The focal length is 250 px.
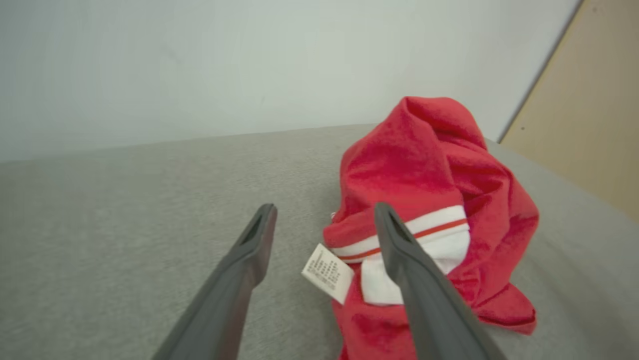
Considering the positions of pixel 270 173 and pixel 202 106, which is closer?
pixel 270 173

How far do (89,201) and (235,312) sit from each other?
215 millimetres

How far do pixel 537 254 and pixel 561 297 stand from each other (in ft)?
0.164

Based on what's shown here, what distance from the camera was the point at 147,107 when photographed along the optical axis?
42.7 cm

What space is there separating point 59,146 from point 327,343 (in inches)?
19.94

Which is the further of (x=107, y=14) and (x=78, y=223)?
(x=107, y=14)

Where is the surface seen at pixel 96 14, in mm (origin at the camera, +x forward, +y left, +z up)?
(330, 312, 225)

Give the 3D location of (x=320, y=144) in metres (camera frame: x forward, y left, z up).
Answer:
(0.358, -0.004, 0.042)

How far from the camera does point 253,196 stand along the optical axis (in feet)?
0.768

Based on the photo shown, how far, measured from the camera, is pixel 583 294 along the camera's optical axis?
0.721 ft

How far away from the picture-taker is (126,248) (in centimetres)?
16.8

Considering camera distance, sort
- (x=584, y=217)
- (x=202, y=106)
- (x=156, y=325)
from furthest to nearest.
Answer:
1. (x=202, y=106)
2. (x=584, y=217)
3. (x=156, y=325)

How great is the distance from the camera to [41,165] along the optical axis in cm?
23.7

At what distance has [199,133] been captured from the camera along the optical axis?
0.501 metres

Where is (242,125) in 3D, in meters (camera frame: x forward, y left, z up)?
(0.545, 0.165, 0.106)

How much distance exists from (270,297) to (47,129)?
0.463 m

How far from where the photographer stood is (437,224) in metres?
0.159

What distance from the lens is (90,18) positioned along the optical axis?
1.080 ft

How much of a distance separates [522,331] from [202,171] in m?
0.310

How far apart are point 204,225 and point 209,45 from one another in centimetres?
37.0

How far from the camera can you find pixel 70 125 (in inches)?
14.86

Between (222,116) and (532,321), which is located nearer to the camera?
(532,321)

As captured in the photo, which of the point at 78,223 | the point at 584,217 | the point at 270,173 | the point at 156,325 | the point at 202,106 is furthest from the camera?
the point at 202,106
